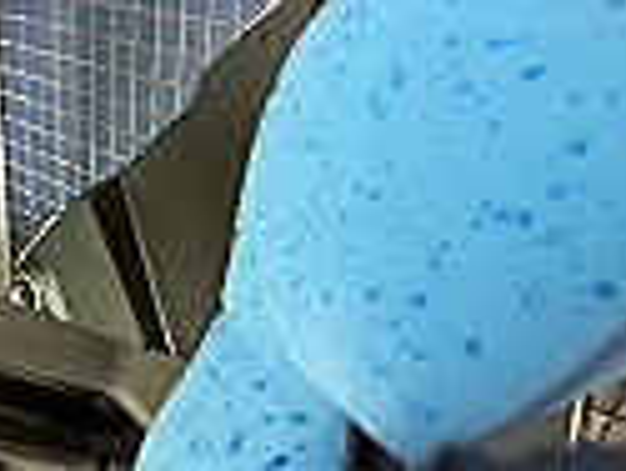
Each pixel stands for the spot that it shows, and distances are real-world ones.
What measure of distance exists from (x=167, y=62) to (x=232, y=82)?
449mm

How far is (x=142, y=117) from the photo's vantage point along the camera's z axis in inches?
30.08

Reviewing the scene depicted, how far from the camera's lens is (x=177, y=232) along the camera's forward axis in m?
0.445

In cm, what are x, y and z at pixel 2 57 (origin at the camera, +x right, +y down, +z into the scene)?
(-64.7, -37.1, 90.9)

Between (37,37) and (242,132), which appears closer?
(242,132)

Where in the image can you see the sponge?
(468,212)

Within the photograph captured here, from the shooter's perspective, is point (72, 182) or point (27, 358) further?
point (72, 182)

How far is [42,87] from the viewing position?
870mm

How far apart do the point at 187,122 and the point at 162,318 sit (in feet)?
0.693

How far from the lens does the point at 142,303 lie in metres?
0.475

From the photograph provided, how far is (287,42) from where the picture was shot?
29.8 cm

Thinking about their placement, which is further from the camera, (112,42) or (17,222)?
(17,222)

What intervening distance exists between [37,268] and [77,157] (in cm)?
41.9

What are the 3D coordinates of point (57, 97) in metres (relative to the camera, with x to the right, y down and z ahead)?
(-0.500, -0.270, 0.856)

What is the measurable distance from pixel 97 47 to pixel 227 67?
0.580m

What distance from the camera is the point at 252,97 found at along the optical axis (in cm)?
32.2

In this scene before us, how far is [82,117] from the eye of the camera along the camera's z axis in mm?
838

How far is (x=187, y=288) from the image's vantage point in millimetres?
445
